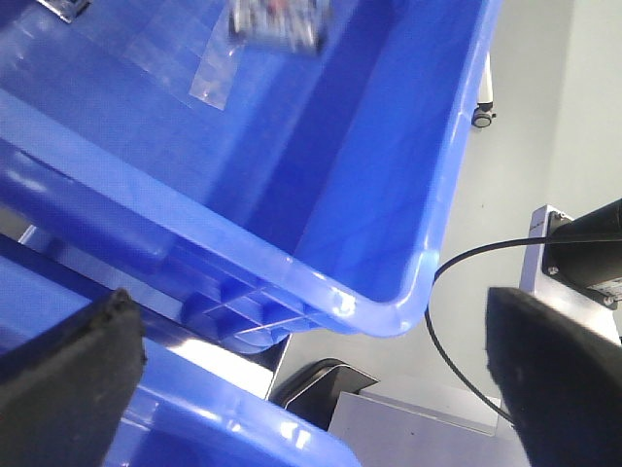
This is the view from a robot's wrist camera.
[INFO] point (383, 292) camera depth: 22.8 centimeters.
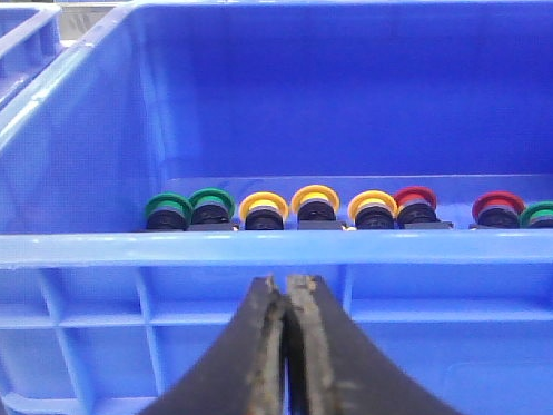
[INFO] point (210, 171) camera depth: 50.4 centimeters.
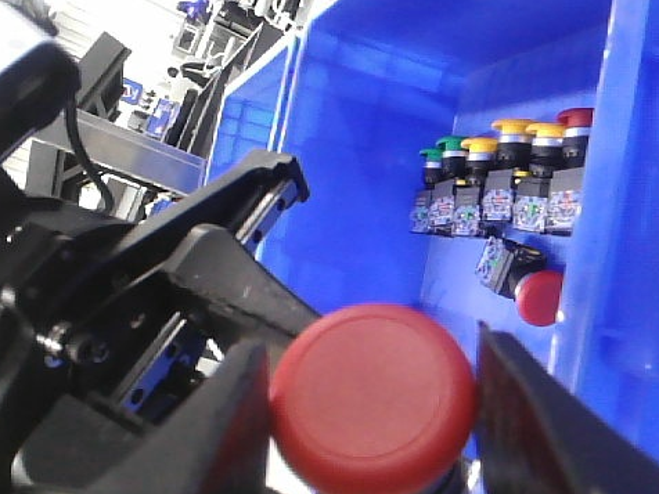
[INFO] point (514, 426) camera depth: 9.4 centimeters.
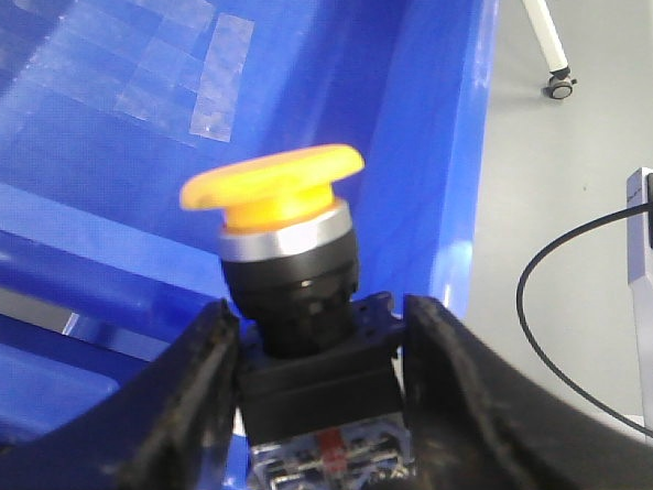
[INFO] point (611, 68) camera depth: 173.8 centimeters.
